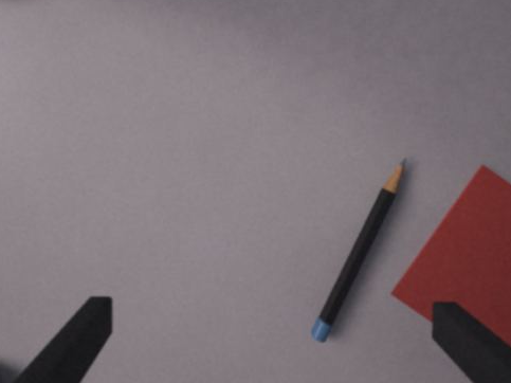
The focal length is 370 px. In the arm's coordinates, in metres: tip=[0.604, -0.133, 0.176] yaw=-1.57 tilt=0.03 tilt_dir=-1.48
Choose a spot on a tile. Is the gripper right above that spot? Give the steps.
Tile: at (496, 265)
Going straight down, the gripper lands at: (252, 234)
Gap right in the picture ≈ 0.149 m
Gap up in the picture ≈ -0.018 m
Picture right, in the arm's axes = (cos(yaw), sin(yaw)) = (cos(-1.57), sin(-1.57)) = (0.001, -1.000)
Picture up, in the arm's axes = (-sin(yaw), cos(yaw)) = (1.000, 0.001)
Move = gap right · picture right + gap up · picture up = 0.149 · (0.001, -1.000) + (-0.018) · (1.000, 0.001) = (-0.018, -0.149) m
Target = tip + move = (0.604, -0.133) + (-0.018, -0.149) = (0.586, -0.282) m
Length of the move = √((-0.018)² + (-0.149)²) = 0.150 m
Lined up (within 0.02 m)? 0.150 ≥ 0.02, so no
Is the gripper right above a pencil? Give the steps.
Pencil: at (357, 256)
Going straight down, the gripper lands at: (252, 234)
Gap right in the picture ≈ 0.061 m
Gap up in the picture ≈ -0.011 m
Picture right, in the arm's axes = (cos(yaw), sin(yaw)) = (cos(-1.57), sin(-1.57)) = (0.001, -1.000)
Picture up, in the arm's axes = (-sin(yaw), cos(yaw)) = (1.000, 0.001)
Move = gap right · picture right + gap up · picture up = 0.061 · (0.001, -1.000) + (-0.011) · (1.000, 0.001) = (-0.011, -0.061) m
Target = tip + move = (0.604, -0.133) + (-0.011, -0.061) = (0.593, -0.194) m
Length of the move = √((-0.011)² + (-0.061)²) = 0.062 m
Lined up (within 0.02 m)? 0.062 ≥ 0.02, so no
